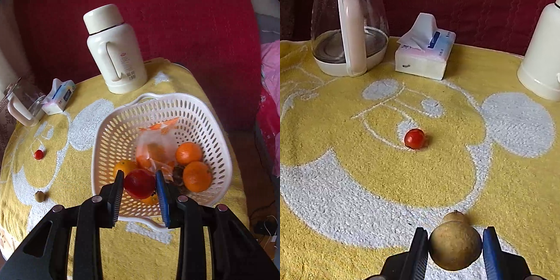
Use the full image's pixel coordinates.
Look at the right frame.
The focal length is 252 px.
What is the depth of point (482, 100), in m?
0.423
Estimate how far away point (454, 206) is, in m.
0.296
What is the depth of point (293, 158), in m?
0.289
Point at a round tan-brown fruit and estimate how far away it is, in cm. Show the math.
Location: (455, 246)
Edges: (432, 259), (474, 228)
Size in the image = sqrt((474 - 432)^2 + (259 - 228)^2) = 52 px
Actual size ≈ 2.4 cm
Depth = focal length * actual size / size in the image = 252 * 2.4 / 52 = 11.6 cm
